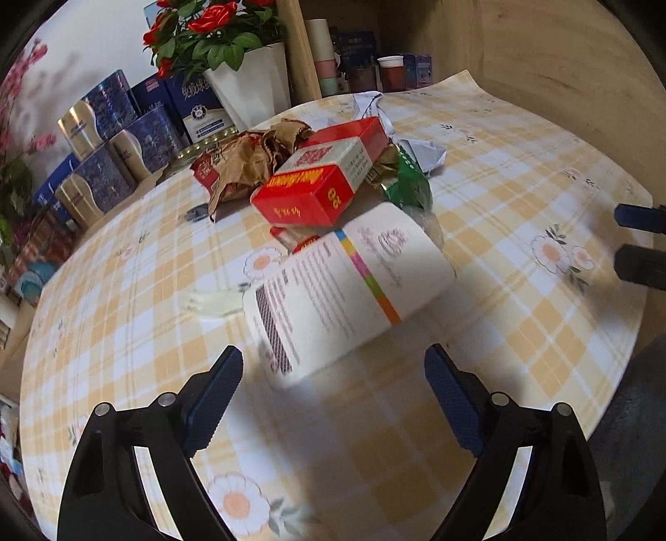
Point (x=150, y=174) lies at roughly 53 centimeters from the camera.
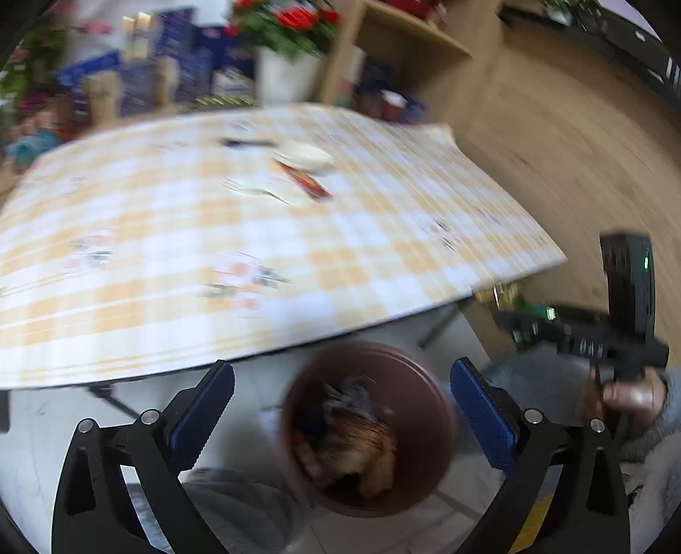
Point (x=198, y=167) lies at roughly 32 centimeters from the camera.
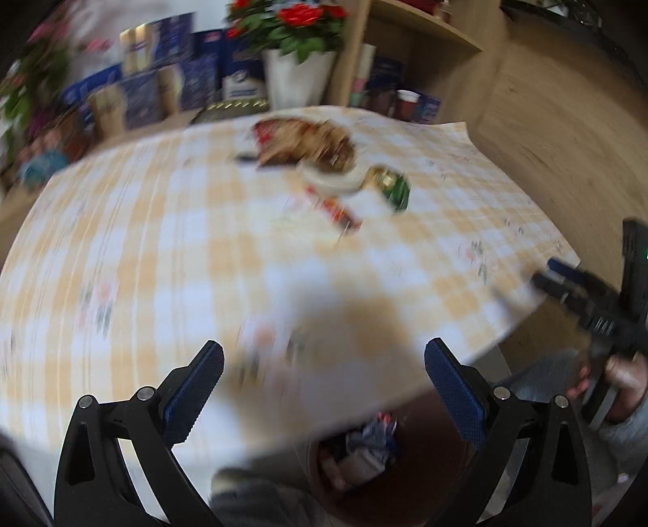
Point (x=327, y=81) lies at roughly 52 centimeters from the camera.
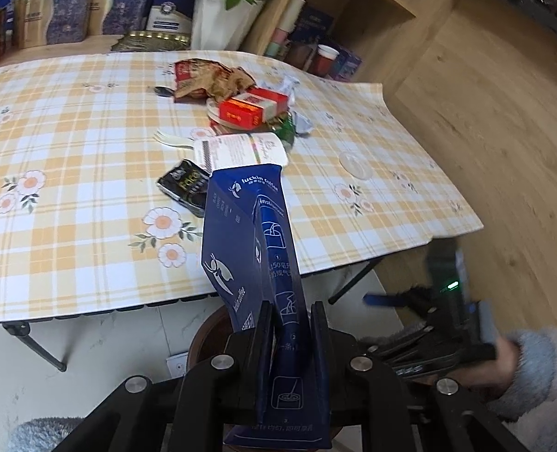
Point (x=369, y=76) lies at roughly 85 centimeters from the camera.
